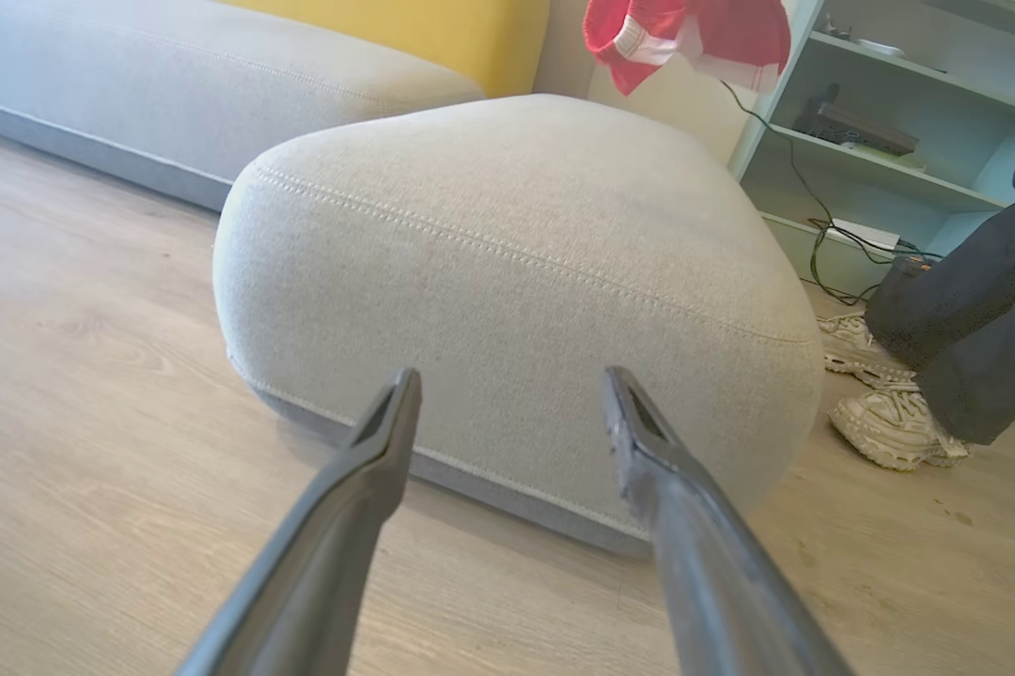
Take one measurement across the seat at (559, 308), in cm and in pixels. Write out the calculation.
True size ≈ 52.8 cm
Edges: (236, 179), (817, 411)
Size in pixels = √((817 − 236)² + (411 − 179)²) = 626 px
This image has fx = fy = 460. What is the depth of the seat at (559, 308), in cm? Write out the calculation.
Distance = focal length × true size ÷ size in pixels = 460 × 52.8 ÷ 626 = 38.8 cm
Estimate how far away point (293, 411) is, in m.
0.486
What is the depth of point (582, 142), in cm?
56.8
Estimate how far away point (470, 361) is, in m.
0.388
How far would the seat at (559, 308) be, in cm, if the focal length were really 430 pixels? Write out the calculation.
Distance = focal length × true size ÷ size in pixels = 430 × 52.8 ÷ 626 = 36.3 cm
